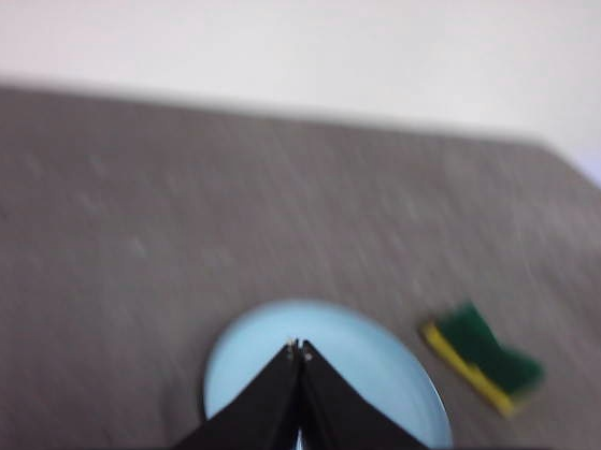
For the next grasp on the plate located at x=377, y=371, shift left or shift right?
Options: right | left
right
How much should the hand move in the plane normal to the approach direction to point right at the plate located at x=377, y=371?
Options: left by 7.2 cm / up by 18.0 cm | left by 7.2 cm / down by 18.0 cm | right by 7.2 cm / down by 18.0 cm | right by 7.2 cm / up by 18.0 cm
right by 7.2 cm / down by 18.0 cm
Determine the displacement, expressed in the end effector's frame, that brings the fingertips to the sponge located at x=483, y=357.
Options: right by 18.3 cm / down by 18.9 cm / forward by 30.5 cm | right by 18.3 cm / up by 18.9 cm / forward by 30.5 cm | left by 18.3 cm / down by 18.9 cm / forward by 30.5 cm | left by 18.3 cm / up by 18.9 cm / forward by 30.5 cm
right by 18.3 cm / down by 18.9 cm / forward by 30.5 cm
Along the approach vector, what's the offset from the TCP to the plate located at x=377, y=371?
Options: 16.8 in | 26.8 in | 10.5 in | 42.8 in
10.5 in
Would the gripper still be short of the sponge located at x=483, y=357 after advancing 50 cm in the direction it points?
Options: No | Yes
No
